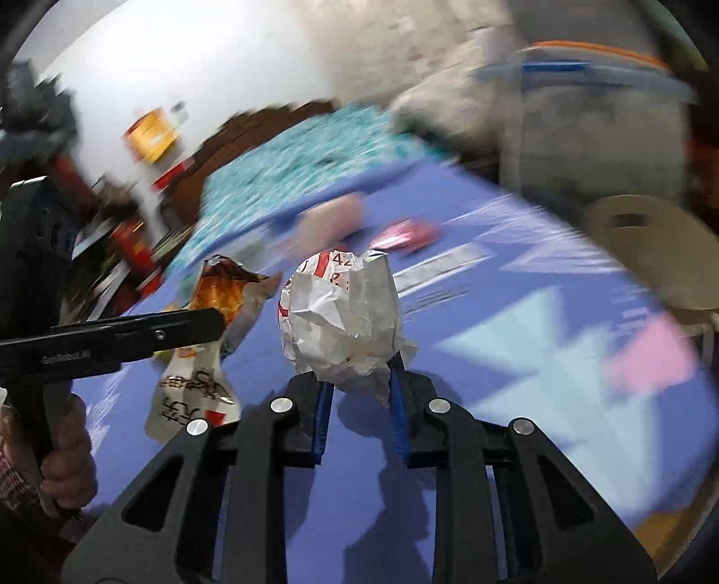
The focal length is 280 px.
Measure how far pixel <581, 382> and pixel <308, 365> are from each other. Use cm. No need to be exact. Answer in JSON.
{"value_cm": 14}

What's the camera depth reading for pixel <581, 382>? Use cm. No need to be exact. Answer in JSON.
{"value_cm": 11}

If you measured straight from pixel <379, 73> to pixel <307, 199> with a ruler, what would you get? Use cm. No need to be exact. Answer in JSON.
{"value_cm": 160}

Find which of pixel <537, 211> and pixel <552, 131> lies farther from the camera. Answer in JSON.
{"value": "pixel <552, 131>"}

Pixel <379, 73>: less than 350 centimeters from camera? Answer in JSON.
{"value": true}

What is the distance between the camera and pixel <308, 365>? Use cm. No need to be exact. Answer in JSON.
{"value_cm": 9}

